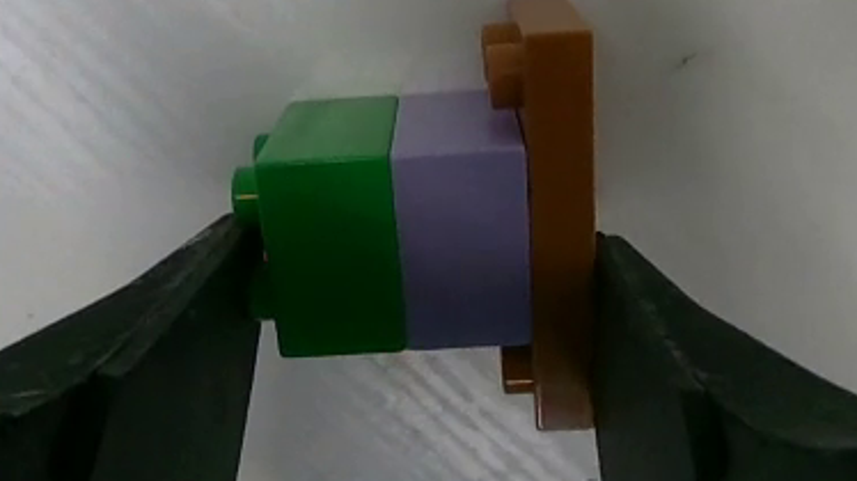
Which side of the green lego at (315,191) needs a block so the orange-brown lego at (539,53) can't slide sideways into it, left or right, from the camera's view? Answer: Right.
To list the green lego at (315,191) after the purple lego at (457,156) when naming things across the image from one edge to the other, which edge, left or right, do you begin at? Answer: Right.
